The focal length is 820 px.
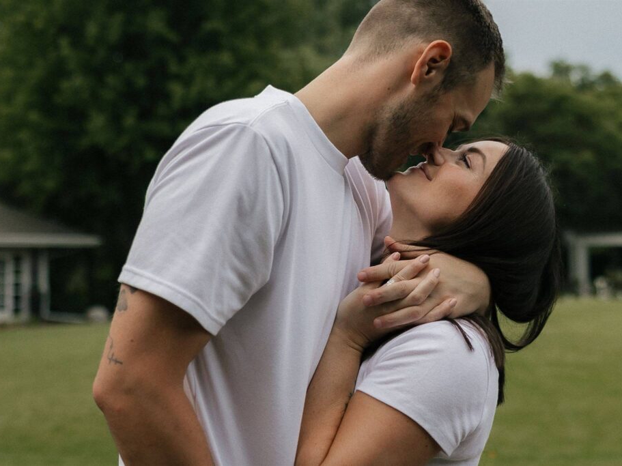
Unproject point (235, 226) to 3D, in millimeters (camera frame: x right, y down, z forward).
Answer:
(-173, -14, 1866)

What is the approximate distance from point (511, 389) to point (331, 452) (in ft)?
35.2

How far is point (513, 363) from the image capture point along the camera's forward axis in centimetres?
1453

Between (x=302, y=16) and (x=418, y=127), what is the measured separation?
32.4m

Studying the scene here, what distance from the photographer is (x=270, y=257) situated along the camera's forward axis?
1.94 m

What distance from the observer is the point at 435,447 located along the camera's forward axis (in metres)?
2.22

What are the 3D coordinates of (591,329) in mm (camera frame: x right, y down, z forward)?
(6986, 2414, 20240)

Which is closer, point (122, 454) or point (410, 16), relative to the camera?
point (122, 454)

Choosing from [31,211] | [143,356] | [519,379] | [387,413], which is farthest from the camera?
[31,211]

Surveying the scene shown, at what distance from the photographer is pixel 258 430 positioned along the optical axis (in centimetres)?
210

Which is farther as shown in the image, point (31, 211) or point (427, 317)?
point (31, 211)

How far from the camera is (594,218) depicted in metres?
54.7

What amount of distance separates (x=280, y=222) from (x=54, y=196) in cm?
3547

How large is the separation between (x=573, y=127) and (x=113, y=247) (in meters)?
30.0

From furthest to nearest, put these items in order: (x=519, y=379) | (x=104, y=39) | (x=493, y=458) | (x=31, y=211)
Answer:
(x=31, y=211), (x=104, y=39), (x=519, y=379), (x=493, y=458)

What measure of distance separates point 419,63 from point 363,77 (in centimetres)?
16

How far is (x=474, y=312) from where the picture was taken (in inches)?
99.1

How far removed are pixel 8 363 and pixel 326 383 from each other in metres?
15.4

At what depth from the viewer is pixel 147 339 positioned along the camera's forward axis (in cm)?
183

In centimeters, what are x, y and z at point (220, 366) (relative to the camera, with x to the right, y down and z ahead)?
(-23, 34, 208)

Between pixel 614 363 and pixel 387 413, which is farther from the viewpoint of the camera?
pixel 614 363

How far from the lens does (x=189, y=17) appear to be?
1181 inches

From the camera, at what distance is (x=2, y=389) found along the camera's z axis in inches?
520
